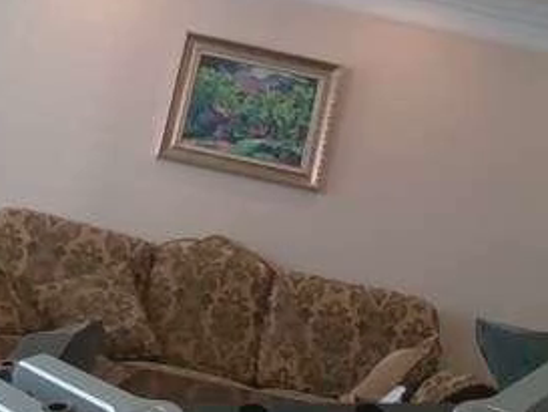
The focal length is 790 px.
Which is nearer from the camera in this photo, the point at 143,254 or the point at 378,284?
the point at 143,254

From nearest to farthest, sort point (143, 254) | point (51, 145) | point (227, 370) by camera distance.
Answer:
1. point (227, 370)
2. point (143, 254)
3. point (51, 145)

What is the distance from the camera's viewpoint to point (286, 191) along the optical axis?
3.837m

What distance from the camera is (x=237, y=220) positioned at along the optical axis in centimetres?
380.4

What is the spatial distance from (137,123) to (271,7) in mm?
905

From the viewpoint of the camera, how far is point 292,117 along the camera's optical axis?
152.34 inches

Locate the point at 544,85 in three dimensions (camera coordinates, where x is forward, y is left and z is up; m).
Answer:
(3.997, -1.376, 0.617)

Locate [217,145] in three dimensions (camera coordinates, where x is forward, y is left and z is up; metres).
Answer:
(3.833, 0.277, 0.298)

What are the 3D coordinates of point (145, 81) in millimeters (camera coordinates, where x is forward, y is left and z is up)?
(3854, 638, 620)

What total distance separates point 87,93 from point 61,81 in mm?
144

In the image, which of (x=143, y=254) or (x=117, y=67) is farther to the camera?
(x=117, y=67)

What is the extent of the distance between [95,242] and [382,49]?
5.629 ft

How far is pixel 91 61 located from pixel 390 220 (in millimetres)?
1667

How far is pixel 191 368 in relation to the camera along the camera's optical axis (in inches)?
124.00

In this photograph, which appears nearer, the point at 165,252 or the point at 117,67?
the point at 165,252

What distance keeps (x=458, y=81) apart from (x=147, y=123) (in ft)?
5.166

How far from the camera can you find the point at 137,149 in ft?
12.501

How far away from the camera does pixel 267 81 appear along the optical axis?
3879mm

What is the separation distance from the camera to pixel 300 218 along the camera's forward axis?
150.62 inches

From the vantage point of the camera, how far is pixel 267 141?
151.60 inches

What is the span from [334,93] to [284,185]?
1.724 ft

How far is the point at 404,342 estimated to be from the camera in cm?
343.2

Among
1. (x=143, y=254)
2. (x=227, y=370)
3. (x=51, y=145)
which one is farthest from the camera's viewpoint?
(x=51, y=145)
